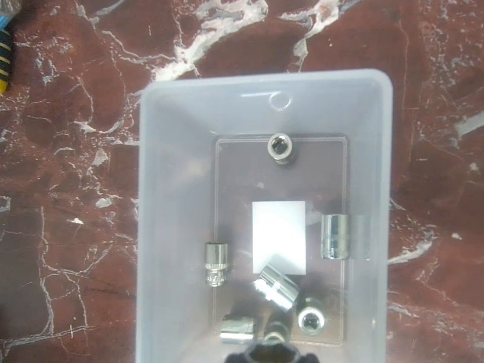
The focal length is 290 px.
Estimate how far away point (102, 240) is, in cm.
21.8
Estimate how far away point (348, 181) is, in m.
0.184
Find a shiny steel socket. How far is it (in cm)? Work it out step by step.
Position in the image: (274, 285)
Endpoints: (259, 275), (295, 301)
Span in pixels = √((295 - 259)² + (301 - 275)²) = 44 px
Real span ≈ 2.6 cm
Distance = focal length · real span / span in pixels = 290 · 2.6 / 44 = 17.1 cm
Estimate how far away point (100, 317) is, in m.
0.218
